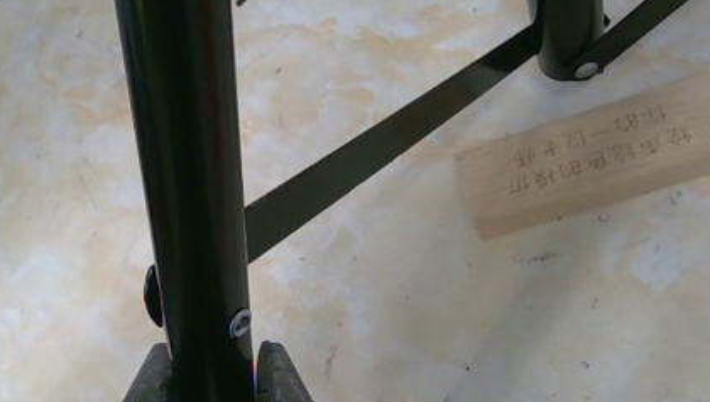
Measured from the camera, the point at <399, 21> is 0.273 m away.
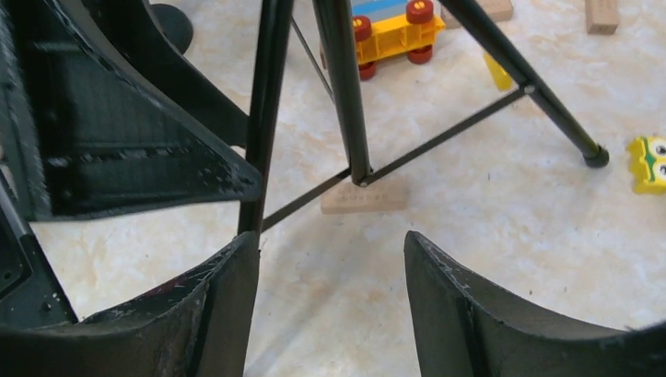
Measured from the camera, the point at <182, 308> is 0.080 m away.
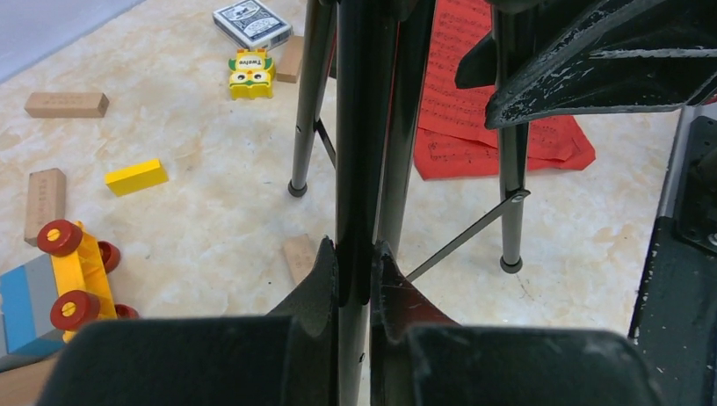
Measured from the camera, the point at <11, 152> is 0.390 m away.
